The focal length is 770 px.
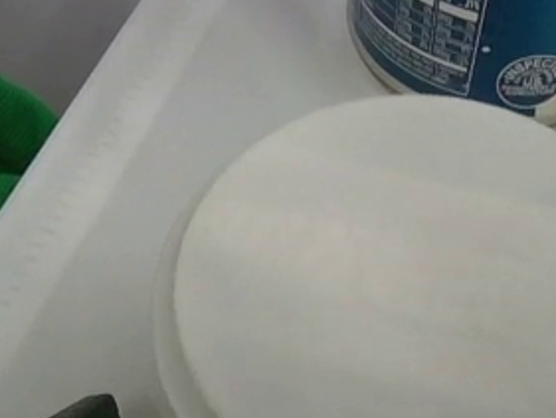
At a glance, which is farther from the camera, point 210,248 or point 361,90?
point 361,90

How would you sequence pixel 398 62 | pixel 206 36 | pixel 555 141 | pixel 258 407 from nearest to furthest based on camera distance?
pixel 258 407 → pixel 555 141 → pixel 398 62 → pixel 206 36

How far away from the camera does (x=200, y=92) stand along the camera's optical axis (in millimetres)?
210

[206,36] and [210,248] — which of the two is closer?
[210,248]

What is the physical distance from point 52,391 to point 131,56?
0.095 meters

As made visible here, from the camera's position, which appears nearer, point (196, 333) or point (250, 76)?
point (196, 333)

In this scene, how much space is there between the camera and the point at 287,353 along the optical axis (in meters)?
0.086

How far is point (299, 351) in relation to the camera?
0.086m

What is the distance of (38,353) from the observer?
16.5cm

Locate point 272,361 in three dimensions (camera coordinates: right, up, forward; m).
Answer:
(-0.001, -0.017, 0.086)

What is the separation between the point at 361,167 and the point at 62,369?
92 mm

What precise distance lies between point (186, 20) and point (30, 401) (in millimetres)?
114

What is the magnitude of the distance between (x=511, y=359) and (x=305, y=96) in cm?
13.6

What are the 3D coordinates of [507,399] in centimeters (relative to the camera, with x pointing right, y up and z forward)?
(2.5, -2.1, 8.0)

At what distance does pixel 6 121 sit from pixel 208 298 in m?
0.138

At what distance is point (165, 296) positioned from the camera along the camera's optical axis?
9.3 centimetres

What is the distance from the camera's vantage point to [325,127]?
0.346 feet

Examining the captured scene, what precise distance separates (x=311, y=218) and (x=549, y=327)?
0.031 metres

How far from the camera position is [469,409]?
0.080m

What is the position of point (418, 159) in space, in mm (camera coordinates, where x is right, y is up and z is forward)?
(18, 6, 101)

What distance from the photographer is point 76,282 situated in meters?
0.175

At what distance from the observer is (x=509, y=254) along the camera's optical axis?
0.091 metres

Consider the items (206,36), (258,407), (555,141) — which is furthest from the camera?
(206,36)
